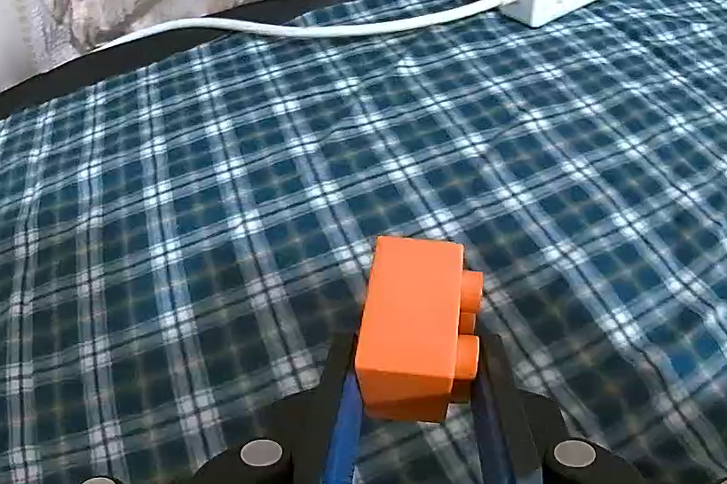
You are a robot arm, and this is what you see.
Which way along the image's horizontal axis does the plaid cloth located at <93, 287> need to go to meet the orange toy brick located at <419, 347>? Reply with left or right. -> Right
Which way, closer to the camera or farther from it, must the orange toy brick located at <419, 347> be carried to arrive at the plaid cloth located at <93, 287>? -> Farther
